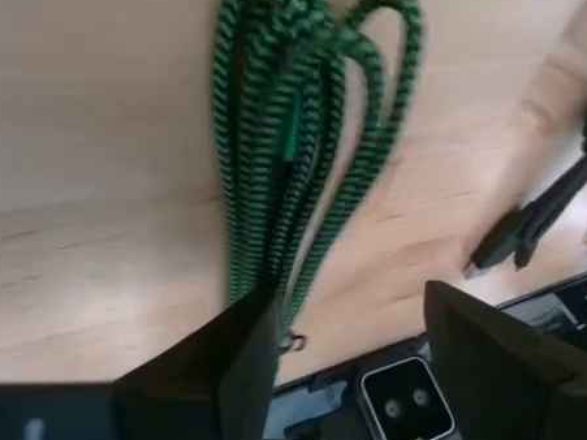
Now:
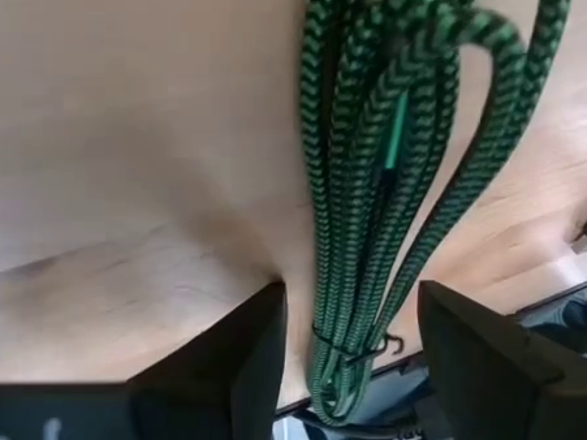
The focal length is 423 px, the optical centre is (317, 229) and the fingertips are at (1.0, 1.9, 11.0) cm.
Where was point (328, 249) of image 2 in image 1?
[237, 233]
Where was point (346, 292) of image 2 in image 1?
[254, 281]
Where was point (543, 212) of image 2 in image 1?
[435, 236]
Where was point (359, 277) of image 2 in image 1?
[265, 265]
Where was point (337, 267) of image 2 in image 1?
[245, 254]
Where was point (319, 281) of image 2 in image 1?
[231, 267]
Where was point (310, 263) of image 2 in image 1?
[218, 259]
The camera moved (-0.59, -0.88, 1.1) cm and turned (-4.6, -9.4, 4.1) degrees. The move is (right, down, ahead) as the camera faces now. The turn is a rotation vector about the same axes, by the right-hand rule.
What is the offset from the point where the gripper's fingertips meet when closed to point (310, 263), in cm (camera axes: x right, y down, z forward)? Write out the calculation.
In image 1: (218, 259)
Lens distortion: small
With the camera's turn undone = (218, 259) rotated by (4.6, 9.4, -4.1) degrees = (290, 229)
Parallax in y = 229 − 263 = -34 px
Pixels from centre = 229 − 229 = 0 px
Depth = (focal length × move down − pixels from centre × move ahead) ÷ parallax = (423 × (-0.88) − 0 × 1.1) ÷ (-34) = (-372.24 − 0) ÷ (-34) = -372.24 ÷ (-34) = 10.9 cm
Right of the camera = (x − centre x) × depth ÷ focal length = (310 − 317) × 10.9 ÷ 423 = -0.2 cm
Down from the camera = (y − centre y) × depth ÷ focal length = (263 − 229) × 10.9 ÷ 423 = 0.9 cm
Offset = (right, down, depth) − fingertips = (-0.2, 0.9, 10.9) − (1.0, 1.9, 11.0) = (-1.2, -1.0, -0.1) cm
Would the fingertips close on that exact spot? yes
